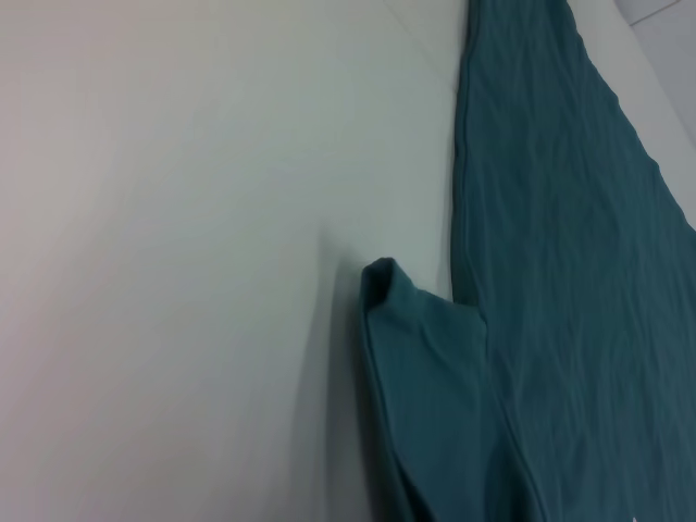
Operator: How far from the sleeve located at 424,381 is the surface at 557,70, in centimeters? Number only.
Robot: 37.4
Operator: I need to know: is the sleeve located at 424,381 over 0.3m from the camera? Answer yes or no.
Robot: no
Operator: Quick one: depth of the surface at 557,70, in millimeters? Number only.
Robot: 536
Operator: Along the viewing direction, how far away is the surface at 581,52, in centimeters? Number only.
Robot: 60.6
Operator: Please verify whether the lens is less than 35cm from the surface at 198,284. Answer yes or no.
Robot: yes
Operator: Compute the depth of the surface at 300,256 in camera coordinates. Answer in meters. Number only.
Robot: 0.223
